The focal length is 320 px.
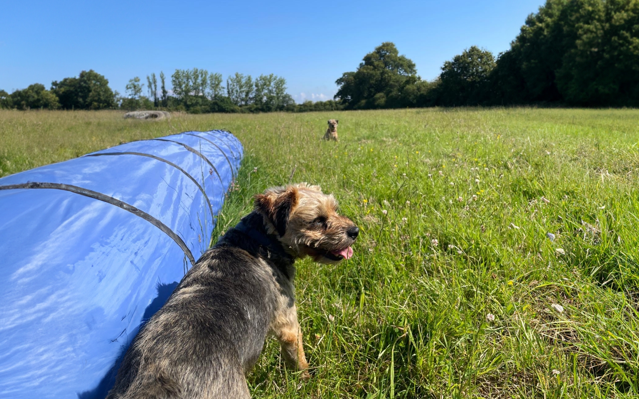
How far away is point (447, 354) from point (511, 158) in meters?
5.52

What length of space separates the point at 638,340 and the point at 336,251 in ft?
6.85

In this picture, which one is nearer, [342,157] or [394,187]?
[394,187]

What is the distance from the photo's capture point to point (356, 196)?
5.21m

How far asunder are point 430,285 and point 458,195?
2.19 metres

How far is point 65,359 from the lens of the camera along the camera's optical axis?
1.83 meters

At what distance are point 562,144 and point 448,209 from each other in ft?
18.2

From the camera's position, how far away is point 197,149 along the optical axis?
5.42m

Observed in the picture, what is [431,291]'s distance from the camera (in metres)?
2.79

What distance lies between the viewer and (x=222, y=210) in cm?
445

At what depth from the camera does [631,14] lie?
3559 centimetres

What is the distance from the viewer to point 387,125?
1709 cm

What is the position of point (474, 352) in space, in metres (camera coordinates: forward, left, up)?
(2.16, -1.03, -1.01)

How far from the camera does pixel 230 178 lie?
19.0ft

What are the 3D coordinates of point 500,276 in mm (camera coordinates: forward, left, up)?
(2912, -1620, -689)

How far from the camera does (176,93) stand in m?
77.0

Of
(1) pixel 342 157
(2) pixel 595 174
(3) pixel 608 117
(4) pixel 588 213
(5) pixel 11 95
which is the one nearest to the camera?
(4) pixel 588 213

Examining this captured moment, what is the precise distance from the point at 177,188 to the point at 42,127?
15381 mm

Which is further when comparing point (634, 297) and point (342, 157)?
point (342, 157)

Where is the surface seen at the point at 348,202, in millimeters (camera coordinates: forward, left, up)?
(4934, -440, -52)

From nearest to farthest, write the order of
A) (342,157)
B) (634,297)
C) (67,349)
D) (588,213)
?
(67,349)
(634,297)
(588,213)
(342,157)

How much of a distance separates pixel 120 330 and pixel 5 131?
1437 centimetres

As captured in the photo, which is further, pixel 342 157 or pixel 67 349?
pixel 342 157
